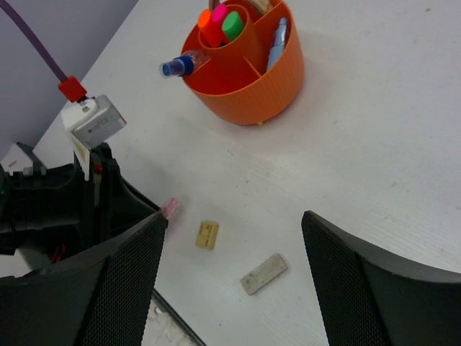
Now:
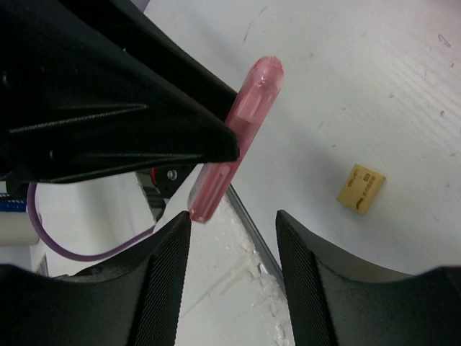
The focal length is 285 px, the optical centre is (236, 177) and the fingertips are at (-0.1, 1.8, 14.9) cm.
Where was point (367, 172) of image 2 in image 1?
[208, 224]
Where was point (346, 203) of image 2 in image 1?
[201, 245]
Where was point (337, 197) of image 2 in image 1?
[195, 243]
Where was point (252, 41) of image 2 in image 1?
[131, 159]
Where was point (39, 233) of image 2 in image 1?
out of view
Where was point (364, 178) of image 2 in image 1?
[206, 228]
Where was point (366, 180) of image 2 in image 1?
[208, 228]
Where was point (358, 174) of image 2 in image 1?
[203, 226]
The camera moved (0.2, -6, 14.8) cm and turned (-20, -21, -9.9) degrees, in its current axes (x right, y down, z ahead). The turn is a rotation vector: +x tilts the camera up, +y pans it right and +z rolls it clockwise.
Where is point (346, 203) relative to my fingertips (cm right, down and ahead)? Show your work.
Same point in image 1: (201, 245)
Lens distortion: small
Without the rotation = (201, 245) rotated by (20, 21, 9.9) degrees = (305, 146)
Shift in y = 146 - 203 = -57 px
Pixels from centre = 146 - 177 = -31 px
Depth = (focal length · move down - pixels from centre · move ahead) / shift = (285 · (-6) - (-31) · 14.8) / (-57) = (-1710 - (-458.8)) / (-57) = -1251.2 / (-57) = 22.0 cm
Right of the camera = (x - centre x) · depth / focal length = (346 - 236) · 22.0 / 285 = 8.5 cm
Down from the camera = (y - centre y) · depth / focal length = (203 - 177) · 22.0 / 285 = 2.0 cm
Offset = (right, down, depth) - fingertips = (8.5, 2.0, 22.0) - (-0.1, 1.8, 14.9) = (8.6, 0.2, 7.1) cm
If I closed now, would that point be between the fingertips? no
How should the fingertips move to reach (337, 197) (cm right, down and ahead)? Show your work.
Same point in image 1: (195, 243)
Lens distortion: small
Without the rotation = (195, 243) rotated by (20, 21, 9.9) degrees = (299, 143)
Shift in y = 143 - 197 = -54 px
Pixels from centre = 143 - 177 = -34 px
Depth = (focal length · move down - pixels from centre · move ahead) / shift = (285 · (-6) - (-34) · 14.8) / (-54) = (-1710 - (-503.2)) / (-54) = -1206.8 / (-54) = 22.3 cm
Right of the camera = (x - centre x) · depth / focal length = (337 - 236) · 22.3 / 285 = 7.9 cm
Down from the camera = (y - centre y) · depth / focal length = (197 - 177) · 22.3 / 285 = 1.6 cm
Offset = (right, down, depth) - fingertips = (7.9, 1.6, 22.3) - (-0.1, 1.8, 14.9) = (8.0, -0.2, 7.4) cm
If I closed now, would that point be between the fingertips? no
